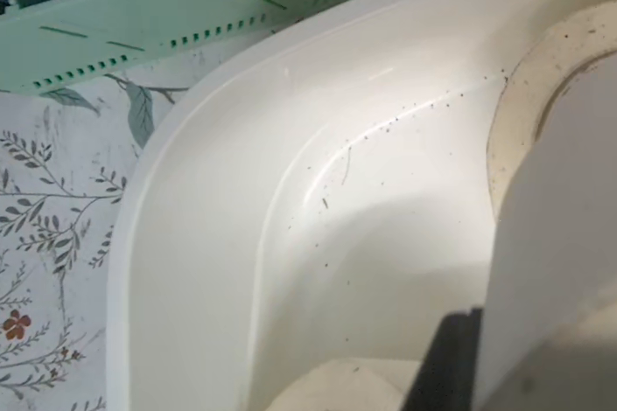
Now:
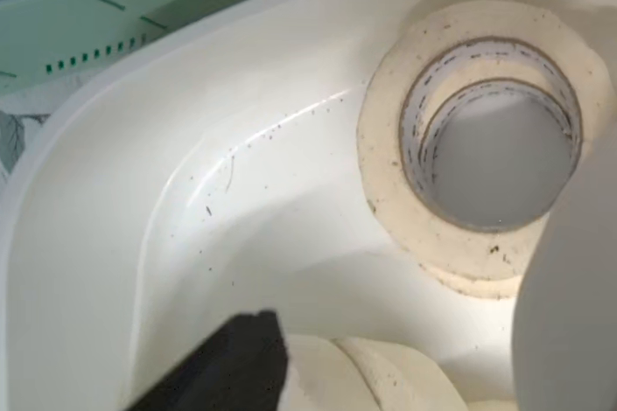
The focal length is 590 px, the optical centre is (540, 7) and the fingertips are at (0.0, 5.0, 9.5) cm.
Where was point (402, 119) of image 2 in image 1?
[536, 138]
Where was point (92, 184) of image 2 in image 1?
[215, 169]
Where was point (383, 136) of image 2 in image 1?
[516, 156]
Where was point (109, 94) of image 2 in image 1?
[234, 84]
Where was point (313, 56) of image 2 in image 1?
[439, 47]
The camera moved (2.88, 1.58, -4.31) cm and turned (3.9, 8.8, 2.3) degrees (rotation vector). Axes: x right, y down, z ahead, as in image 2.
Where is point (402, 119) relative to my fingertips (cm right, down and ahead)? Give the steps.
In image 1: (536, 138)
Lens distortion: small
With the camera's turn undone = (536, 138) rotated by (-3.9, -8.8, -2.3) degrees = (450, 185)
Parallax in y = 185 - 119 = 66 px
Pixels from centre = 185 - 7 = 178 px
Depth = (focal length * move down - pixels from centre * move ahead) / parallax = (590 * 1.58 - 178 * (-4.31)) / 66 = (932.2 - (-767.18)) / 66 = 1699.38 / 66 = 25.7 cm
Right of the camera ≈ -6.0 cm
Down from the camera ≈ 4.6 cm
From the fingertips = (right, down, depth) - fingertips = (-6.0, 4.6, 25.7) - (0.0, 5.0, 9.5) = (-6.0, -0.4, 16.2) cm
If I closed now, would that point be between the fingertips? no
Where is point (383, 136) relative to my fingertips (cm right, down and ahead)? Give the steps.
In image 1: (516, 156)
Lens distortion: small
With the camera's turn undone = (516, 156) rotated by (-3.9, -8.8, -2.3) degrees = (430, 205)
Parallax in y = 205 - 136 = 69 px
Pixels from centre = 205 - 7 = 198 px
Depth = (focal length * move down - pixels from centre * move ahead) / parallax = (590 * 1.58 - 198 * (-4.31)) / 69 = (932.2 - (-853.38)) / 69 = 1785.58 / 69 = 25.9 cm
Right of the camera ≈ -6.8 cm
Down from the camera ≈ 5.3 cm
From the fingertips = (right, down, depth) - fingertips = (-6.8, 5.3, 25.9) - (0.0, 5.0, 9.5) = (-6.8, 0.3, 16.4) cm
If I closed now, would that point be between the fingertips? no
